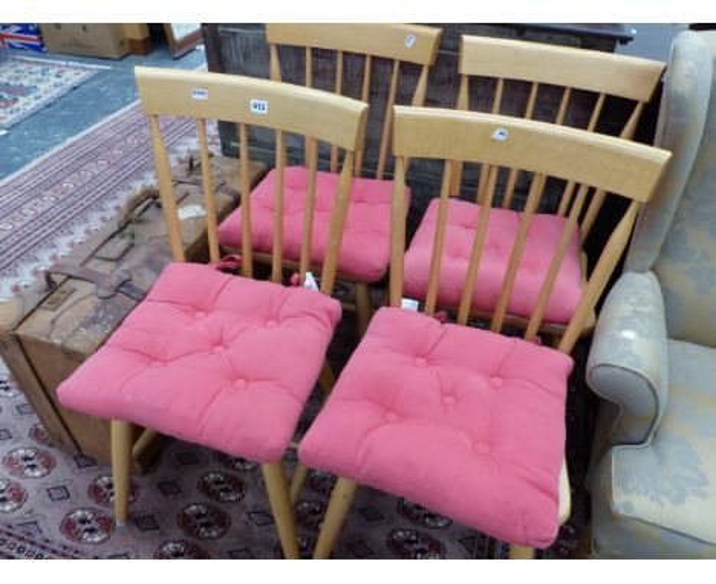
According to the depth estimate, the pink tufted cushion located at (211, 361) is 4.7 ft from the camera.
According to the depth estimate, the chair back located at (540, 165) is 4.4 ft from the camera.
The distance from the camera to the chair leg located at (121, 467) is 5.2 ft.
